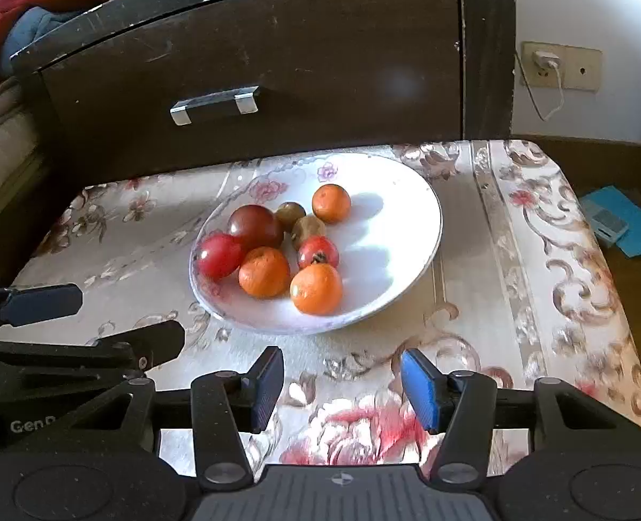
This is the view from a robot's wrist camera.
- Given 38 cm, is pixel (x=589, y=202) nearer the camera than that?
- no
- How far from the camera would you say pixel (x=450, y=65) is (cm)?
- 29.7 cm
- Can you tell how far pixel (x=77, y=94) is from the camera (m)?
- 0.366 m
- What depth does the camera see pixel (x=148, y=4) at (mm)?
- 287 mm
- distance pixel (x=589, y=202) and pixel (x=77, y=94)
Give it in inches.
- 35.3 in
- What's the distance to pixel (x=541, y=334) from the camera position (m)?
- 0.211 m
